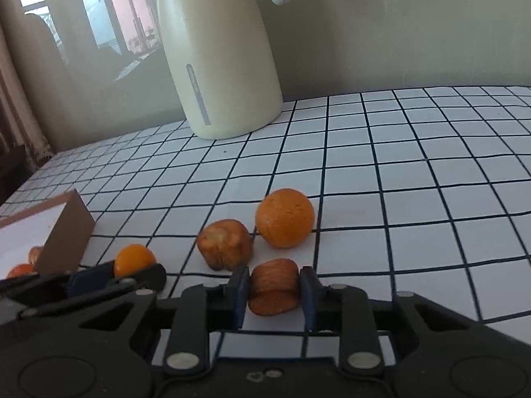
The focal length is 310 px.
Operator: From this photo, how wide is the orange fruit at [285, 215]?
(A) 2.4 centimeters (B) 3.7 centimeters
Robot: B
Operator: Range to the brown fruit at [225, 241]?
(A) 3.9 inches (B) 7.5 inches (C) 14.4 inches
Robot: B
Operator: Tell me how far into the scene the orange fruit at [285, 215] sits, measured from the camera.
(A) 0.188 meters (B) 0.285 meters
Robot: A
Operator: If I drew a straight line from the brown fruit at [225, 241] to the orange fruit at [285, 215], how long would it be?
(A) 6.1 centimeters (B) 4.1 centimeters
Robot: B
